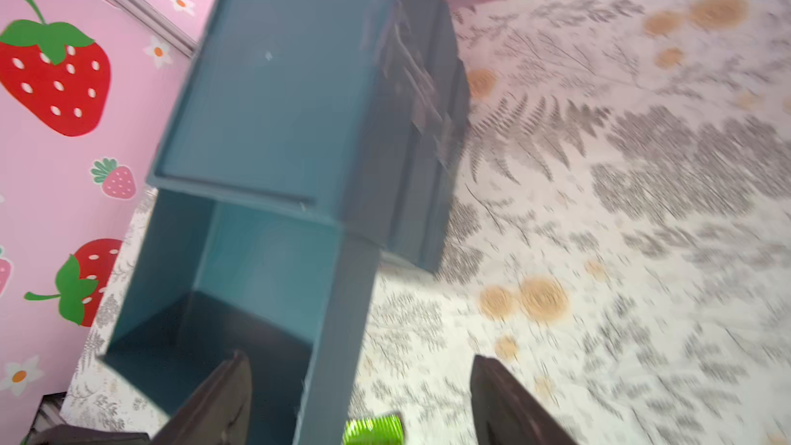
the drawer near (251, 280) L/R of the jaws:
Left.
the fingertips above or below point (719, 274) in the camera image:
Below.
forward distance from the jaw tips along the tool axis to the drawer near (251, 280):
15.0 centimeters.
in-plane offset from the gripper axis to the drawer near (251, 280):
Left 8.8 centimeters and down 9.2 centimeters.
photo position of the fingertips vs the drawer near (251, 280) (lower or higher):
Lower.
